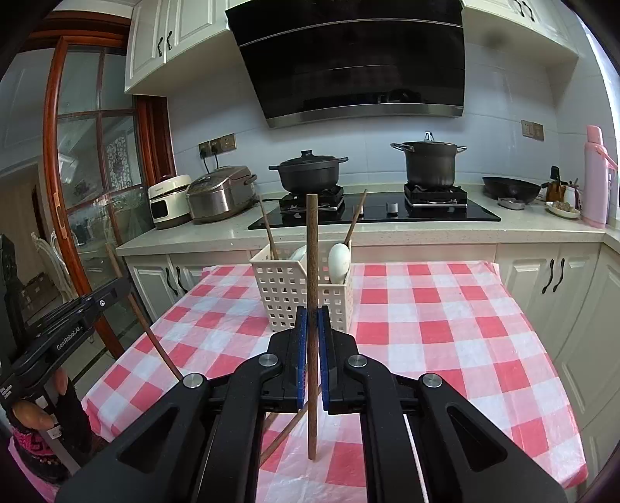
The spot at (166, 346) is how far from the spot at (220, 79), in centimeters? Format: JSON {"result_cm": 134.1}
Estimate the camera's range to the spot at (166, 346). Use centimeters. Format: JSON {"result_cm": 39.7}
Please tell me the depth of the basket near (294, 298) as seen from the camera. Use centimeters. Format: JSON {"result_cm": 37.3}
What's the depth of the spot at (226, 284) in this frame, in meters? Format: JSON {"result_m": 0.625}
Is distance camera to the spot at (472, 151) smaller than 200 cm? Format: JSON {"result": true}
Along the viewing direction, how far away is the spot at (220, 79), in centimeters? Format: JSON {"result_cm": 100.1}
